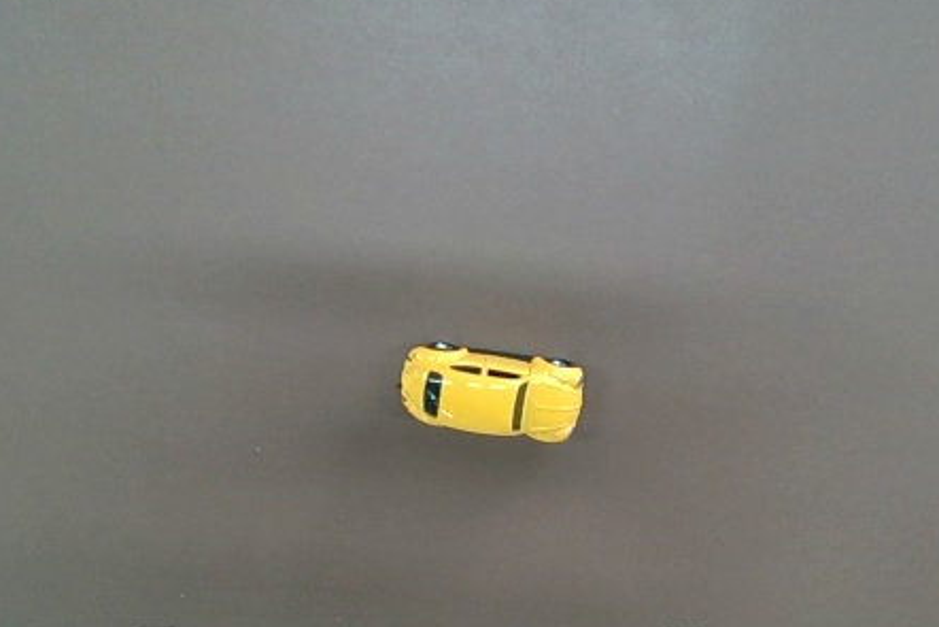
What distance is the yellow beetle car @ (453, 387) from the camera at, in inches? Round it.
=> 18 in.
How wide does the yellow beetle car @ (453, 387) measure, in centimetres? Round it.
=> 5 cm
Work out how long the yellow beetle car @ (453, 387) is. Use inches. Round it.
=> Roughly 4 in at its longest.
